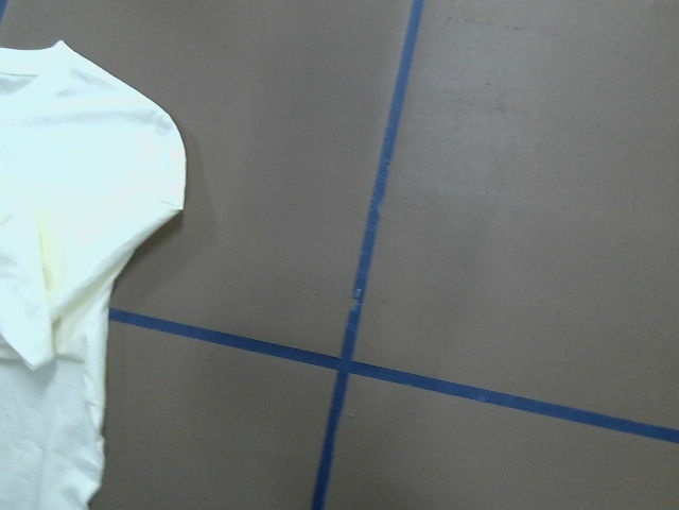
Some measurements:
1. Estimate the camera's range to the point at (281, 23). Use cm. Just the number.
45.7
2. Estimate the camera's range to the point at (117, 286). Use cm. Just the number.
42.3
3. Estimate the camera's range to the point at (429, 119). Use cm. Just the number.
43.2
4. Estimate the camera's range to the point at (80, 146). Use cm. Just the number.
44.8
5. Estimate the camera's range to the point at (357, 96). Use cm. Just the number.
44.0
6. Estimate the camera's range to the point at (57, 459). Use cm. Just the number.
39.6
